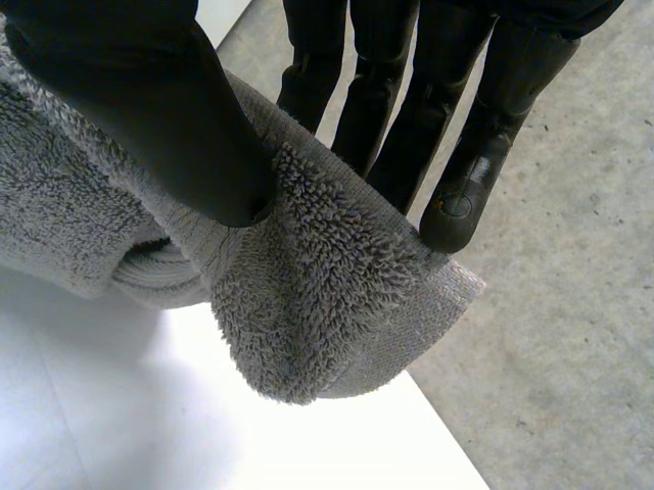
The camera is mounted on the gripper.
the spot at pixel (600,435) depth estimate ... 576 mm
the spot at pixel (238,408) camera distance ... 383 mm
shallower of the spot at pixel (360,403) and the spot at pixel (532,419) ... the spot at pixel (360,403)
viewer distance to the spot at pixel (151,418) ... 317 mm
